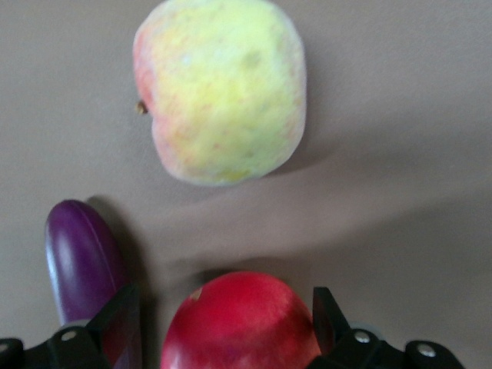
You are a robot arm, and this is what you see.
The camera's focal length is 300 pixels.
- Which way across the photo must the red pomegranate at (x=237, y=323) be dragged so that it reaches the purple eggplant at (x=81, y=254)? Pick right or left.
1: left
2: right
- 1: left
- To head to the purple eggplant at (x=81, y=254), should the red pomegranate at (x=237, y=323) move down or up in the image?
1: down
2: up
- 2: up
